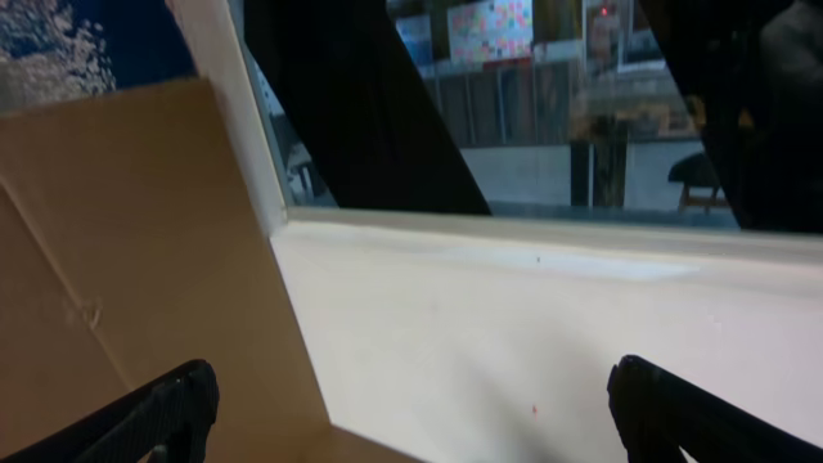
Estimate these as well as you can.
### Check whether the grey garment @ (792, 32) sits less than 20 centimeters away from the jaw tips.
no

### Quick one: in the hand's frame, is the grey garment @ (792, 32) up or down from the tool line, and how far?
up: 7.0 centimeters

